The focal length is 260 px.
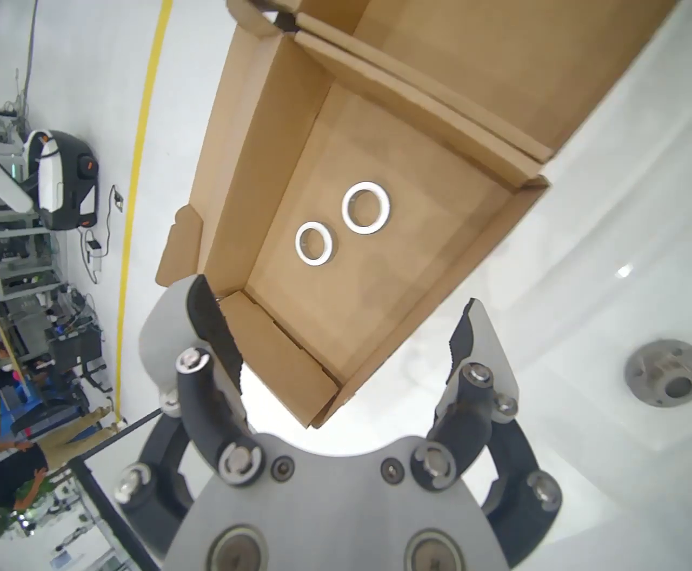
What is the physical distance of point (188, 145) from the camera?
1.326 metres

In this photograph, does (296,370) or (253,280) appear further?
(253,280)

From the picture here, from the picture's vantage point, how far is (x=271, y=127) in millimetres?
247

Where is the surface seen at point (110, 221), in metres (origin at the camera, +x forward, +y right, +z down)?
(1.927, -1.772, -0.525)

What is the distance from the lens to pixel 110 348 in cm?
270.2

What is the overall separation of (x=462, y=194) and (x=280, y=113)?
0.185 metres

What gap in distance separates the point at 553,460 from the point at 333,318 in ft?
0.882

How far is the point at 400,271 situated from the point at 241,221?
19.2cm

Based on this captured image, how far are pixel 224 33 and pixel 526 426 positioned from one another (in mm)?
1648

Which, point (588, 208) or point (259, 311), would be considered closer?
point (588, 208)

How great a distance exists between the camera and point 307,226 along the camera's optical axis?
0.289 metres

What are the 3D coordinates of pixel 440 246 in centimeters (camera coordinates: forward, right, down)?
(23.7, 9.5, -3.9)

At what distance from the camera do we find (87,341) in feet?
8.744

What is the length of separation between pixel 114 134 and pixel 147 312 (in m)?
1.288

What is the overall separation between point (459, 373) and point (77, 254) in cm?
356.7

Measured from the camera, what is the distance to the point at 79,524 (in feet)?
9.807

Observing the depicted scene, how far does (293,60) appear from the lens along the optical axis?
0.214 metres

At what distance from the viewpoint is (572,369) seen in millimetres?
212

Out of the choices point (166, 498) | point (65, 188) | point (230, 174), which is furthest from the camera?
point (65, 188)

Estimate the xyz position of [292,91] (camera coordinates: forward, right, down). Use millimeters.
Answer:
(233, -41, -183)

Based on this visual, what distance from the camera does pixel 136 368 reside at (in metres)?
2.474

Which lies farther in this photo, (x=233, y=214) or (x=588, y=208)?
(x=233, y=214)

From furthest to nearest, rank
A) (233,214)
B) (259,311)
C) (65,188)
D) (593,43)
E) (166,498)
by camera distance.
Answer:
1. (65,188)
2. (259,311)
3. (233,214)
4. (593,43)
5. (166,498)
